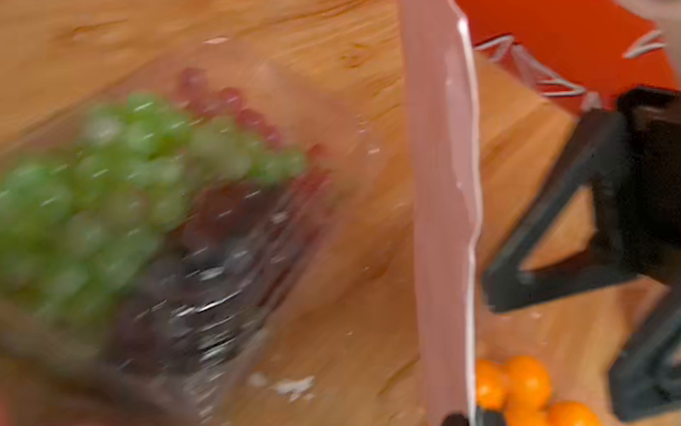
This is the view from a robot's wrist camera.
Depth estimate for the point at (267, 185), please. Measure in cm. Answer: 34.8 cm from the camera.
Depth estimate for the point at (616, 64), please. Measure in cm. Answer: 65.8 cm from the camera.
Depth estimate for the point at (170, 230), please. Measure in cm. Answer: 30.4 cm from the camera.
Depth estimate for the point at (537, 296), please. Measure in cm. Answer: 21.1 cm from the camera.
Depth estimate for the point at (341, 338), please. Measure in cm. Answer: 36.7 cm from the camera.
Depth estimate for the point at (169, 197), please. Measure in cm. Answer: 31.1 cm from the camera.
